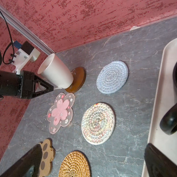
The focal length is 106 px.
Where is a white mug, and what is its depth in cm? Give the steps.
Pixel: (55, 73)
Endpoints: (49, 81), (64, 64)
Size in the image = √((64 − 49)² + (81 − 64)²) = 23 px
Actual size ≈ 7.3 cm
Depth = focal length × actual size ÷ size in the image = 106 × 7.3 ÷ 23 = 33.6 cm
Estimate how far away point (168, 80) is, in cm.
22.9
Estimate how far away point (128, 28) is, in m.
0.402
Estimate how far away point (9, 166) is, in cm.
45.8
